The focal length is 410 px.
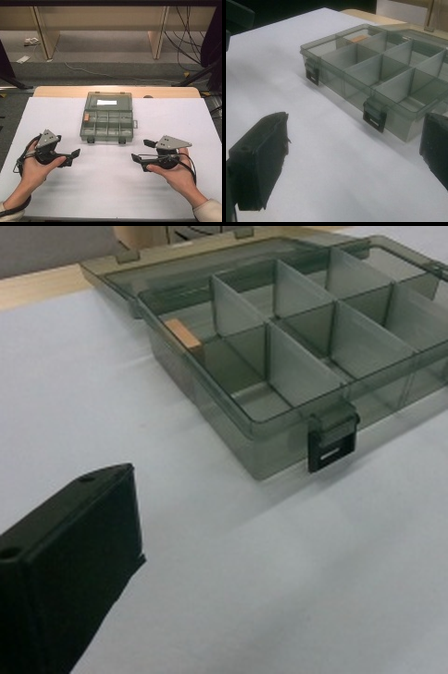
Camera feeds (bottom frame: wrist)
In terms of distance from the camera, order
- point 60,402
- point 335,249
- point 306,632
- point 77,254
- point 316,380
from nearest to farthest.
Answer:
point 306,632, point 316,380, point 60,402, point 335,249, point 77,254

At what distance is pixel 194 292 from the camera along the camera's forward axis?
0.255 metres

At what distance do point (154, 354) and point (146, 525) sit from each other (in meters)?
0.124

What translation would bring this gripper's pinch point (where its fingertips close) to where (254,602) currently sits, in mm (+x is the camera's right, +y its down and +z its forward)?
(-17, 52, 47)

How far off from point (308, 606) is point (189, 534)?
0.059 metres

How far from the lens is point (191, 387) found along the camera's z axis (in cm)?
22.2

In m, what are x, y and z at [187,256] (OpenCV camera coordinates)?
(-0.031, -0.174, 0.371)

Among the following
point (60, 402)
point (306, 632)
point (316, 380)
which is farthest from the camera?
point (60, 402)

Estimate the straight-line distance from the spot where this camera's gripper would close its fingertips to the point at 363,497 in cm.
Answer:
8.7

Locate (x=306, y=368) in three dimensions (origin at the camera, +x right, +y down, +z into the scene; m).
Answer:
(0.043, -0.041, 0.202)

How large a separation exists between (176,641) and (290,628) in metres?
0.042

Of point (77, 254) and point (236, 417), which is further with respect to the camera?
point (77, 254)

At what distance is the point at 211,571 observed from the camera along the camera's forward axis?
167mm

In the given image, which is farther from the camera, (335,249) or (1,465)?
(335,249)

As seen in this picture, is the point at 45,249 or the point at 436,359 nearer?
the point at 436,359

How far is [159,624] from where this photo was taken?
6.08 inches

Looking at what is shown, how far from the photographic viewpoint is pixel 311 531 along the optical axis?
176 millimetres

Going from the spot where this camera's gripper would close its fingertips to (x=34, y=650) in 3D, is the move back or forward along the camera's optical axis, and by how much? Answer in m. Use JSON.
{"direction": "back", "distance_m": 0.045}

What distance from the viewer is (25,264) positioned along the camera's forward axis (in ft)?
6.330

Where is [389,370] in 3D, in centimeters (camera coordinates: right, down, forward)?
(7.9, -3.8, 18.3)

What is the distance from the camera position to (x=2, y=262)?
1.940 m

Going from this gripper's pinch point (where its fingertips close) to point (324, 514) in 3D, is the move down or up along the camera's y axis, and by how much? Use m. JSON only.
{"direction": "down", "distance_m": 0.023}

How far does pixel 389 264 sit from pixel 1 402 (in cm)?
27.1

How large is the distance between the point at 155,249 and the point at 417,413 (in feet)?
0.952

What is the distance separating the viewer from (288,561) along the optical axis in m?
0.167

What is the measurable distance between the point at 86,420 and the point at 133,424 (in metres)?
0.025

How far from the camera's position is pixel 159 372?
0.259 metres
